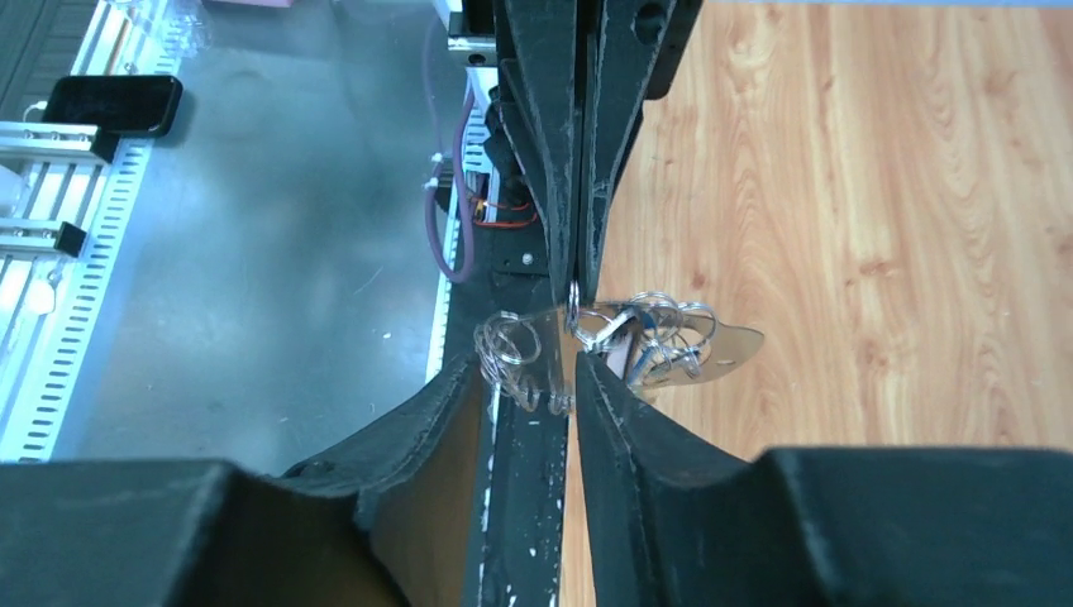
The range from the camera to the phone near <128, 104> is 58.9 centimetres.
